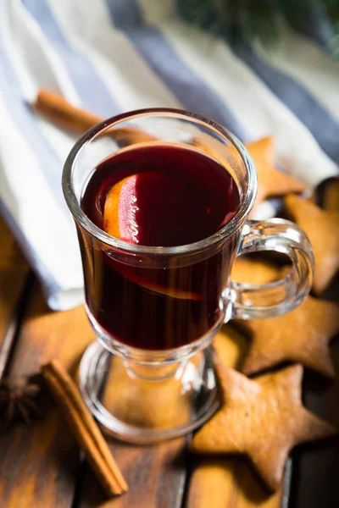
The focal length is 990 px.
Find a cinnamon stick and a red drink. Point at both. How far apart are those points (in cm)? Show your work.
Cinnamon stick: at (84, 427), depth ≈ 47.0 cm
Red drink: at (158, 220), depth ≈ 41.8 cm
Offset across the image ≈ 10.3 cm
Depth offset = 47.0 − 41.8 = 5.2 cm
Straight-line distance = √(offset across the image² + depth offset²) = √(10.3² + 5.2²) = 11.5 cm
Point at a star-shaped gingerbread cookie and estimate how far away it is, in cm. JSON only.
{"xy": [261, 421], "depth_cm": 47.2}
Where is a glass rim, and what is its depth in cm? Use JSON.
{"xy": [147, 248], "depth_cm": 38.9}
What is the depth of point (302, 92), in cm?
61.5
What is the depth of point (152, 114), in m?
0.444
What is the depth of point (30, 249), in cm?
51.4
